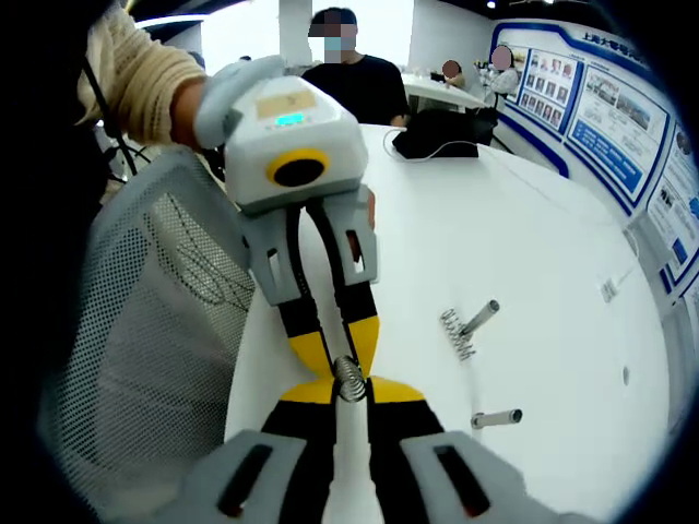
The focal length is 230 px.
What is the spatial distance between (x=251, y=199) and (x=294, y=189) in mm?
23

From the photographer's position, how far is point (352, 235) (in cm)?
14.3

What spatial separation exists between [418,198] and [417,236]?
0.088m

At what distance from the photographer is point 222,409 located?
0.741ft

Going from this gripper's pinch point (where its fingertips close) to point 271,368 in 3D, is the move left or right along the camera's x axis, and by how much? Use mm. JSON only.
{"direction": "left", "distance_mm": 76}

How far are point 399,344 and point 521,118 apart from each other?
3.651m

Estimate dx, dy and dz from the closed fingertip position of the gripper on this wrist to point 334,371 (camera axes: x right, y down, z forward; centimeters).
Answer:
(-1.6, 0.3, 1.1)

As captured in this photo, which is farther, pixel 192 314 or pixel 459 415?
pixel 192 314

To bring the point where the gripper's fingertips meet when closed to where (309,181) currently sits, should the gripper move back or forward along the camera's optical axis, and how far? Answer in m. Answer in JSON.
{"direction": "back", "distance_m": 0.023}

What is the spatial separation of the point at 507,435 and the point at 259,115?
0.293m

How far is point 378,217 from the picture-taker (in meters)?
0.300

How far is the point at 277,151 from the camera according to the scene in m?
0.075

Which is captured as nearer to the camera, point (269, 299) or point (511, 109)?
point (269, 299)

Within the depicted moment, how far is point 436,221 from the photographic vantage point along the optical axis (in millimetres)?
304

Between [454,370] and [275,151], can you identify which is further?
[454,370]

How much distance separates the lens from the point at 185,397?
167mm

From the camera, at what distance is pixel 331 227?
0.453 feet

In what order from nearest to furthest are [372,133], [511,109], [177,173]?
[177,173] < [372,133] < [511,109]

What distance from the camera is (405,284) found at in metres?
0.239

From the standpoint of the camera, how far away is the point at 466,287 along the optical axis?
9.41 inches

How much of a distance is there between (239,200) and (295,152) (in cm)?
4.6

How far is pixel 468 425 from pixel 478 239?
0.237 m

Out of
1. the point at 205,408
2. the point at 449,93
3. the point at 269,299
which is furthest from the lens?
the point at 449,93

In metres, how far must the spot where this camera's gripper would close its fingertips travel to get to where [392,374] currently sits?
0.069

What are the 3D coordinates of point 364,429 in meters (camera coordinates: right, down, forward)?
(0.009, 0.128, 0.153)

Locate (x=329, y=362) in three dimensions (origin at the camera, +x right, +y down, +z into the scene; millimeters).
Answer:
(-15, 59, 138)

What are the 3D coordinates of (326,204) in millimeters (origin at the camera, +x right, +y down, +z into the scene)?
(-17, -40, 137)
